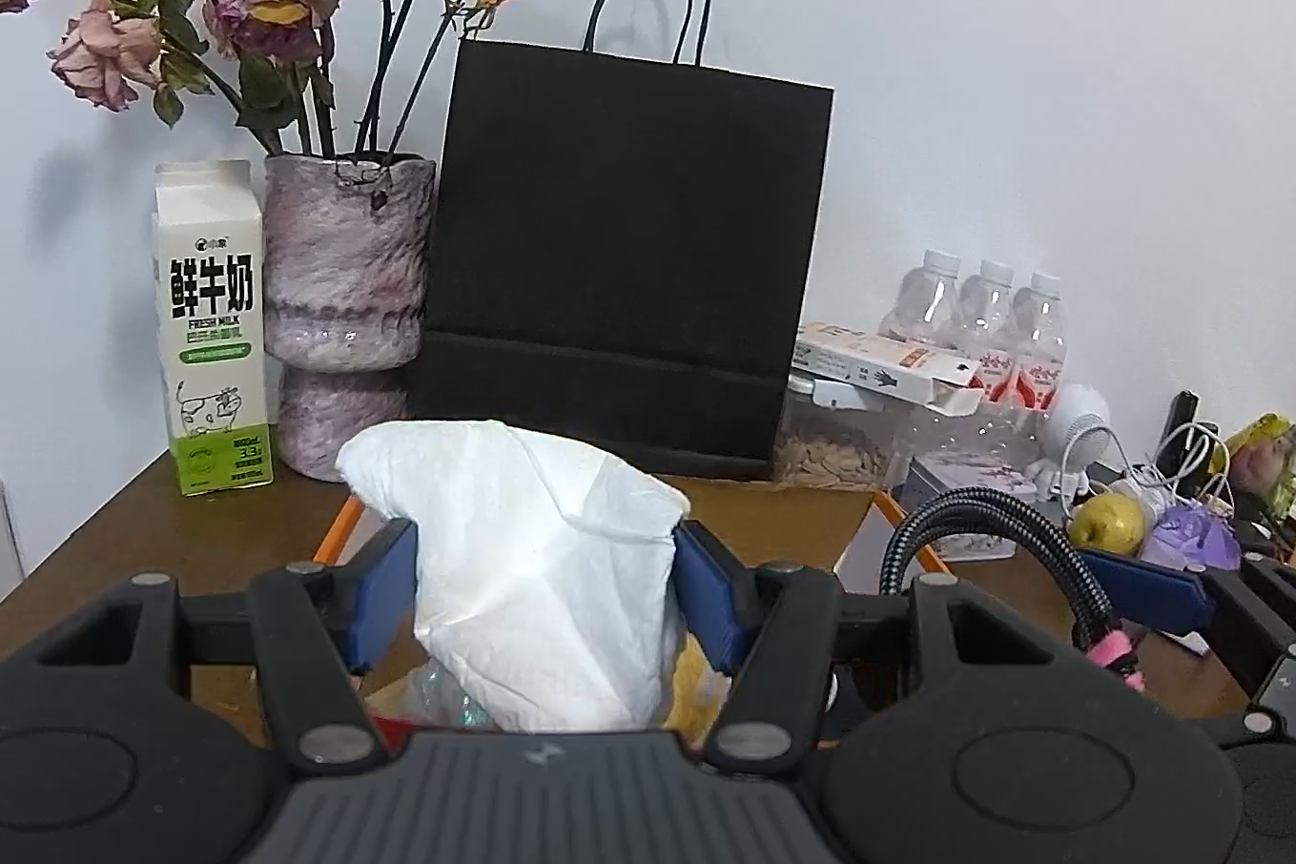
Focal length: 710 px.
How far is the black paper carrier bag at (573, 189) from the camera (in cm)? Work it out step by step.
True size ~ 25.2 cm
Edge pixels: (441, 169), (813, 227)
Size in pixels = sqrt((813 - 441)**2 + (227 - 169)**2) = 376 px
Depth = focal length * true size / size in pixels = 710 * 25.2 / 376 = 47.6 cm
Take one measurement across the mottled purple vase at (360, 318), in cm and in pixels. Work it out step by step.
True size ~ 11.2 cm
Edge pixels: (265, 315), (418, 321)
Size in pixels = sqrt((418 - 265)**2 + (321 - 315)**2) = 153 px
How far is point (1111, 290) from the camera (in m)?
0.560
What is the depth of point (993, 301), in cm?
54.8
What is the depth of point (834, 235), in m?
0.569
